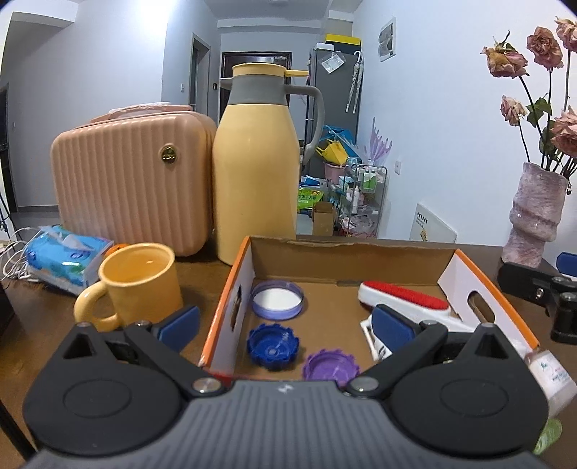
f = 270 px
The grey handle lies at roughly thirty-eight centimetres from the camera.
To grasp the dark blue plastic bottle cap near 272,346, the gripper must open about five centimetres.
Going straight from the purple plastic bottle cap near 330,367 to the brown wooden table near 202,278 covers twenty-four centimetres.
